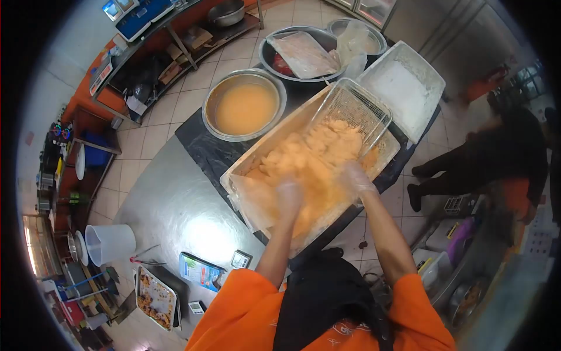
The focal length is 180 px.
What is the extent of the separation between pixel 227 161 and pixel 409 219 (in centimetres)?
167.2

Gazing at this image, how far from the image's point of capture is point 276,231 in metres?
0.48

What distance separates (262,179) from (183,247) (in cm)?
46.6

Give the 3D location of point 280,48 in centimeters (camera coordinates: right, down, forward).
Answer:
(-3.8, -53.3, 57.0)

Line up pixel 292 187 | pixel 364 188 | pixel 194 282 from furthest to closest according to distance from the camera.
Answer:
pixel 194 282 > pixel 292 187 > pixel 364 188

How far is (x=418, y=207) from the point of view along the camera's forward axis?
1435 millimetres

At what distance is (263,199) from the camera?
552 mm

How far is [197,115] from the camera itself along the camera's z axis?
71.8 cm

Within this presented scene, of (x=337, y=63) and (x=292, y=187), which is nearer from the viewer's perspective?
(x=292, y=187)

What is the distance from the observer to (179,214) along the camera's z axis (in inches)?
26.20

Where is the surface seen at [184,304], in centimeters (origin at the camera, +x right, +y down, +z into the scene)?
(-50.0, 57.7, 59.9)

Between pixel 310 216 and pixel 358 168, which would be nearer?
pixel 358 168

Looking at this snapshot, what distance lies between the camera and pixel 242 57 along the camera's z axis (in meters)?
1.55

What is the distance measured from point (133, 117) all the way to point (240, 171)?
189.1 cm

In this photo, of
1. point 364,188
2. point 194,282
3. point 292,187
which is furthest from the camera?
point 194,282

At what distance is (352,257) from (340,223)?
0.93 meters

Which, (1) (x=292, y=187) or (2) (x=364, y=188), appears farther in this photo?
(1) (x=292, y=187)

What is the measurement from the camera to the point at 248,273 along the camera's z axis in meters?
0.38

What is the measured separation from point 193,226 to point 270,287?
0.48 metres

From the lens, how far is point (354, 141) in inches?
22.88

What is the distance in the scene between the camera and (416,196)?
1439mm

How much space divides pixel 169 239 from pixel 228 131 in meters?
0.55

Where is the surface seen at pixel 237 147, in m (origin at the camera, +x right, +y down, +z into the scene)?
(-0.209, -0.139, 0.690)
